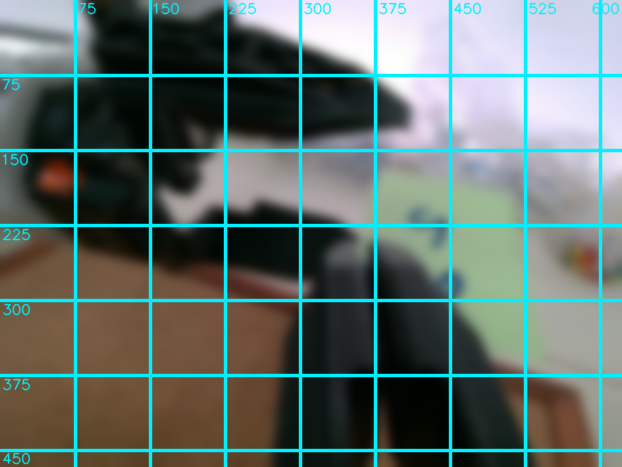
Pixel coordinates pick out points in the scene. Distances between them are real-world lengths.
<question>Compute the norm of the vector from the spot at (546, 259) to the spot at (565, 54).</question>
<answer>0.281 m.</answer>
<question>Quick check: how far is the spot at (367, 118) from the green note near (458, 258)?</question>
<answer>0.057 m.</answer>
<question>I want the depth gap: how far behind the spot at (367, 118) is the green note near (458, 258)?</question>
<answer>0.028 m.</answer>
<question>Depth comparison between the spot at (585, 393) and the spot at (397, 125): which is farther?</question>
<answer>The spot at (585, 393).</answer>
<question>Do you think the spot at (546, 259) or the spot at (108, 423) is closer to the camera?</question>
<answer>The spot at (108, 423).</answer>
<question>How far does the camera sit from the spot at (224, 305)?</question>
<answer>0.269 m.</answer>
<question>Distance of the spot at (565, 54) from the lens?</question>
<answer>0.475 m.</answer>
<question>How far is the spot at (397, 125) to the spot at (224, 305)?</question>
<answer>0.203 m.</answer>
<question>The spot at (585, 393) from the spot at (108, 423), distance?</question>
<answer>0.282 m.</answer>
